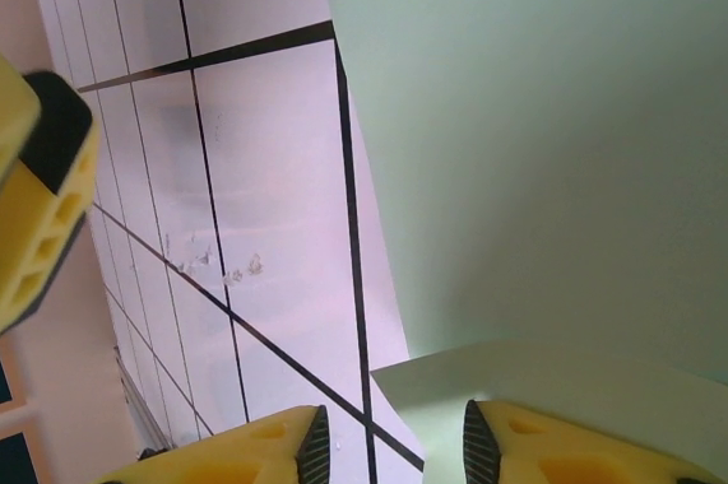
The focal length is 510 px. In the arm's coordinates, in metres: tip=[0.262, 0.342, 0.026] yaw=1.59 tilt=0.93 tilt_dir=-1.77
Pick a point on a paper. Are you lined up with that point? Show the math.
Paper: at (675, 413)
Where the gripper would land if lowered vertically: (462, 397)
Gap right in the picture ≈ 0.039 m
Gap up in the picture ≈ 0.017 m, after correcting for the viewing angle (in raw pixels, the point is below the landing spot)
Picture right, in the arm's axes = (cos(yaw), sin(yaw)) = (cos(1.59), sin(1.59)) = (-0.019, 1.000)
Picture up, in the arm's axes = (-sin(yaw), cos(yaw)) = (-1.000, -0.019)
Move = gap right × picture right + gap up × picture up = 0.039 × (-0.019, 1.000) + 0.017 × (-1.000, -0.019) = (-0.018, 0.039) m
New position = tip + move = (0.262, 0.342) + (-0.018, 0.039) = (0.244, 0.381) m
Length of the move = √((-0.018)² + 0.039²) = 0.043 m
Lined up (within 0.02 m)? 0.043 ≥ 0.02, so no
